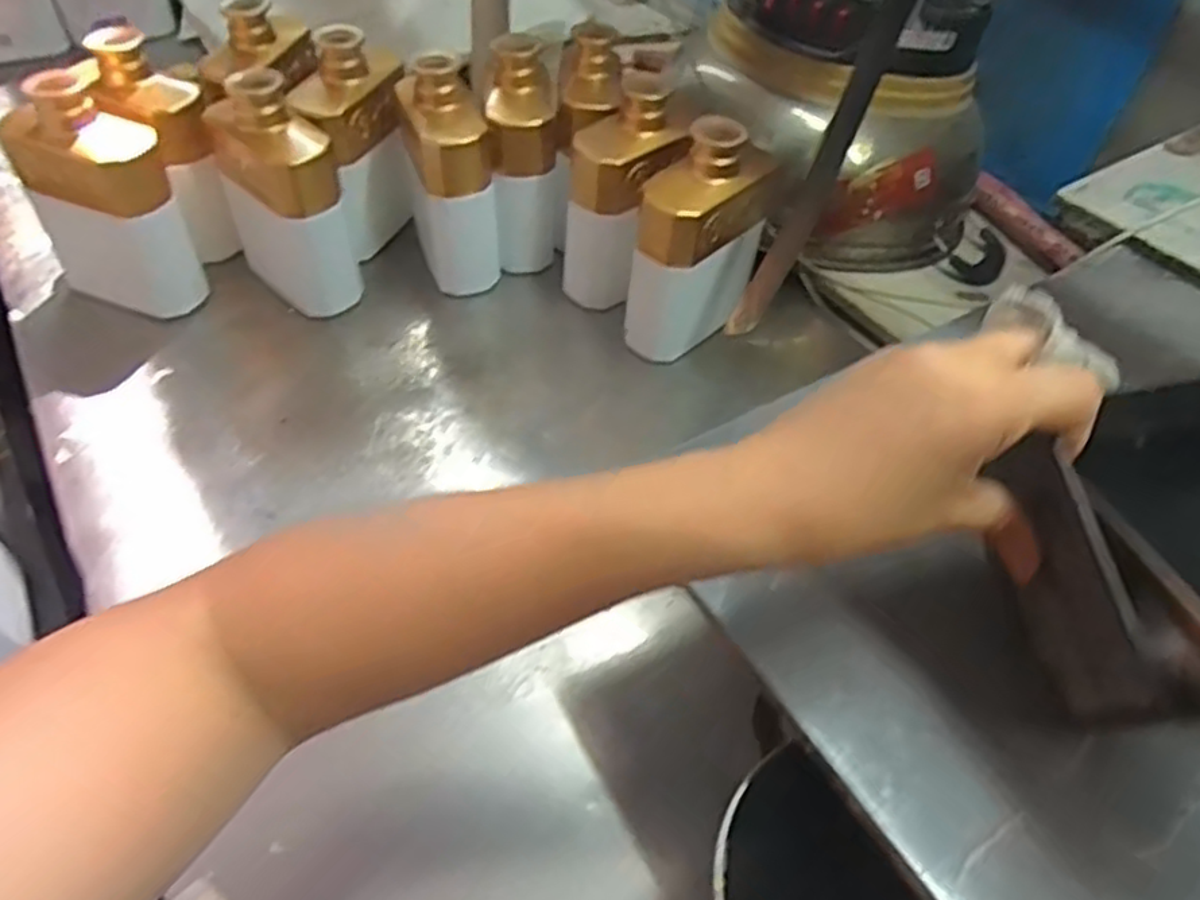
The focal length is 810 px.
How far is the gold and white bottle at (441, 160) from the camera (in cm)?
63.2
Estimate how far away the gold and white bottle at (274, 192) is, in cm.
61.2
